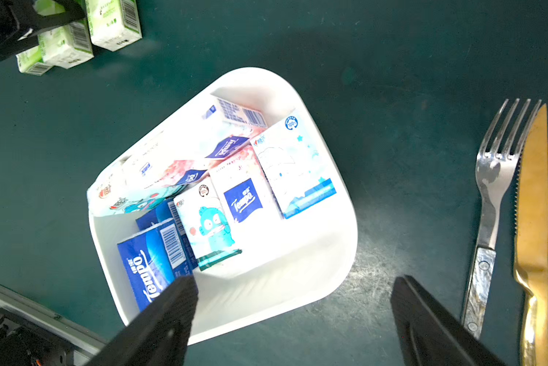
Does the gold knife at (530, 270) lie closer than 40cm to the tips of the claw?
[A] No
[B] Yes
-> B
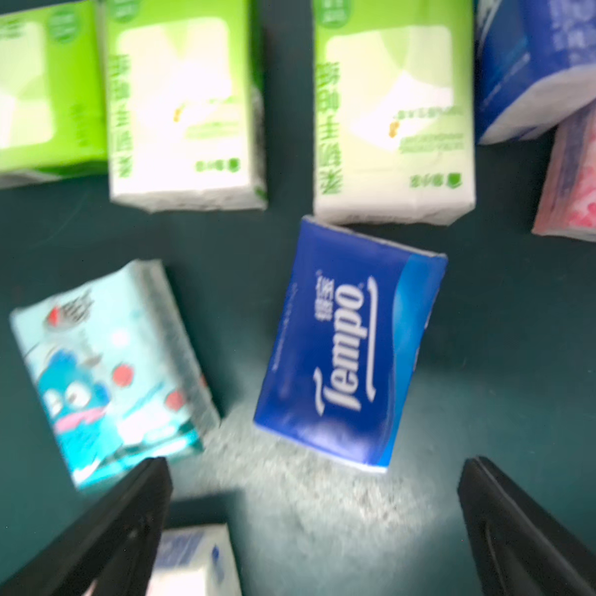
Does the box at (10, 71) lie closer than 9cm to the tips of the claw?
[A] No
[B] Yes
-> A
